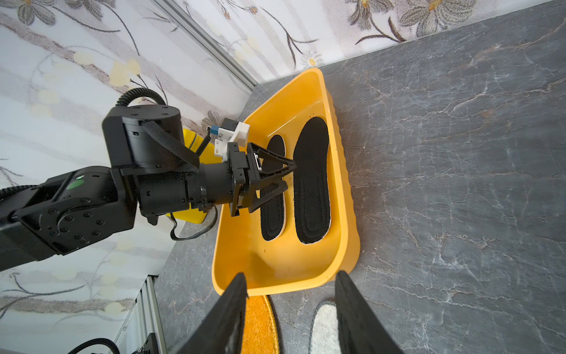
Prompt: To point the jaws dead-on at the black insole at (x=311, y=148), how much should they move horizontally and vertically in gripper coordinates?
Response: Right: 43 mm, down: 41 mm

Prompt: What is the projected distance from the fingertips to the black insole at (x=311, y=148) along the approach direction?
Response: 288 mm

